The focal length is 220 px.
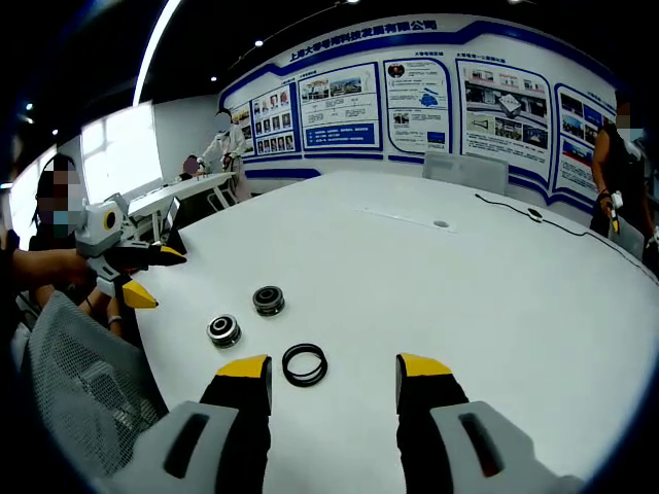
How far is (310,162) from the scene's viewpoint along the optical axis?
2766 millimetres

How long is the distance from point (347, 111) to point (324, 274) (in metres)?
2.414

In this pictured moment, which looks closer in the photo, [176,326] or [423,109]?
[176,326]

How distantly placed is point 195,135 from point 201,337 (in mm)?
4468

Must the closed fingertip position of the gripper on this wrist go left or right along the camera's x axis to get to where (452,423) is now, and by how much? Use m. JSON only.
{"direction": "right", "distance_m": 0.031}

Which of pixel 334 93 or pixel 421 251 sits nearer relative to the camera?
pixel 421 251

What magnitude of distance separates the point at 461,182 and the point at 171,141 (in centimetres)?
440.2

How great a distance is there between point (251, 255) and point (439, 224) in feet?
1.413

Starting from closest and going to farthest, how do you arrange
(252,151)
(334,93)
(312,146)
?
(334,93)
(312,146)
(252,151)

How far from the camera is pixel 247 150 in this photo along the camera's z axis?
10.911 feet

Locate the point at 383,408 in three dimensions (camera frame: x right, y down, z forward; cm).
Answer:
(4.4, 13.6, 15.5)

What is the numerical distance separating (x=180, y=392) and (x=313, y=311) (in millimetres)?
198

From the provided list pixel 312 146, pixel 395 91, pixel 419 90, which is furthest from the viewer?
pixel 312 146

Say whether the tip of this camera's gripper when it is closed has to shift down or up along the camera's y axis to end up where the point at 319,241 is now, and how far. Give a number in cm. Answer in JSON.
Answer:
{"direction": "up", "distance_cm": 9.0}

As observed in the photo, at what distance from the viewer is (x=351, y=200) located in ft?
2.233

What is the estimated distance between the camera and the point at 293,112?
2.462 m

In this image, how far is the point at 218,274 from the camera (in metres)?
0.360

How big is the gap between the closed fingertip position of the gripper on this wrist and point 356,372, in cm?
8.8

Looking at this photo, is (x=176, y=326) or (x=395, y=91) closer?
(x=176, y=326)

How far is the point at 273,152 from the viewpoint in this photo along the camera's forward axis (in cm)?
303.3

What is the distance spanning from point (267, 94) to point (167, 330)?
3487 millimetres

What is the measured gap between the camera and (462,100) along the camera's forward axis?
4.409ft

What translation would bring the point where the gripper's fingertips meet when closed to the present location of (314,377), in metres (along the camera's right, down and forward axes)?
(-0.023, 0.056, 0.061)

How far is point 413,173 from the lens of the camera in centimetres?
207.3

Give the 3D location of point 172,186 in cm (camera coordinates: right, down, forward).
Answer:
(-192.7, -81.8, 198.6)

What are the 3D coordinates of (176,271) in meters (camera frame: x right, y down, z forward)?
(-0.334, 0.034, 0.375)

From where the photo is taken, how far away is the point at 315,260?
0.378 m
